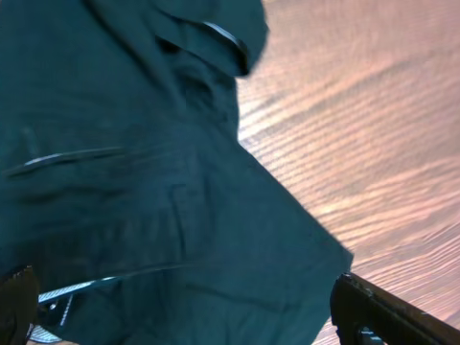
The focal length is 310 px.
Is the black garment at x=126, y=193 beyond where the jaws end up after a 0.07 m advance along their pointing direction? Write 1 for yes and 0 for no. 1
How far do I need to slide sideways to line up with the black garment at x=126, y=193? left 0.053 m
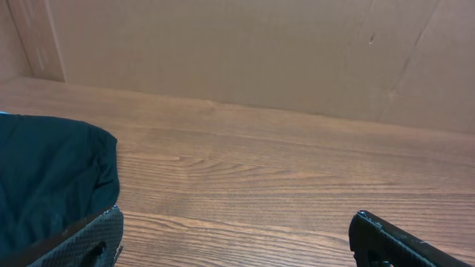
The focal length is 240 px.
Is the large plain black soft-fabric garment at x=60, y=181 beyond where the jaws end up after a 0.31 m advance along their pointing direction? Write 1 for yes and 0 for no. 0
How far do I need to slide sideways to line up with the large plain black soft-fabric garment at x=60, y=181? left 0.216 m
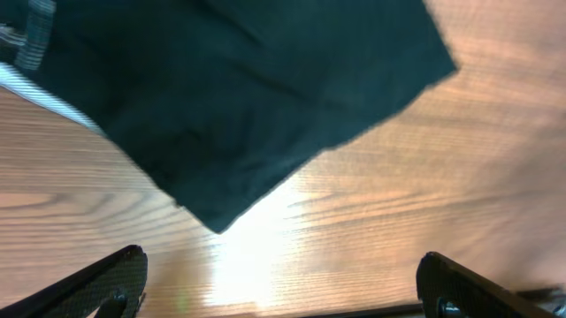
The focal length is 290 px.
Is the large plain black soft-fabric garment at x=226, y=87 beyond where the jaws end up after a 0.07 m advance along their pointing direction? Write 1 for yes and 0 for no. 1
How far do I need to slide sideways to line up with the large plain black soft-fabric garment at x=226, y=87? left 0.045 m
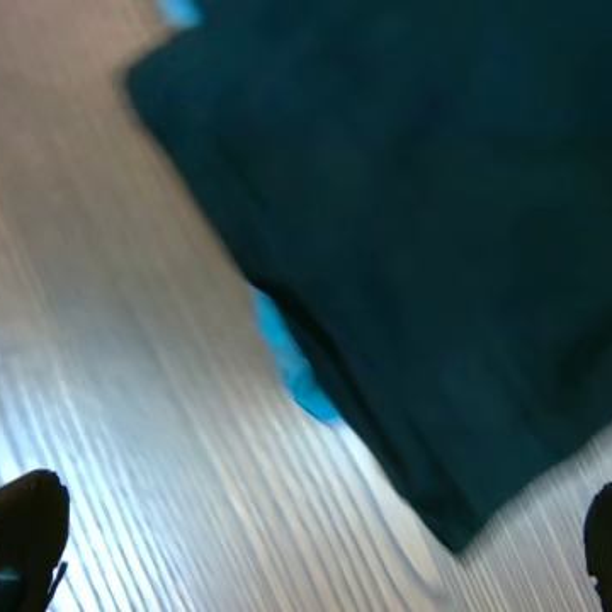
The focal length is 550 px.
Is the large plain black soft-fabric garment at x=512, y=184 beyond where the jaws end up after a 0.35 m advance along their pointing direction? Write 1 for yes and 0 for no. 0
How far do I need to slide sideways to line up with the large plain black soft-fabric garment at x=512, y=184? right 0.092 m
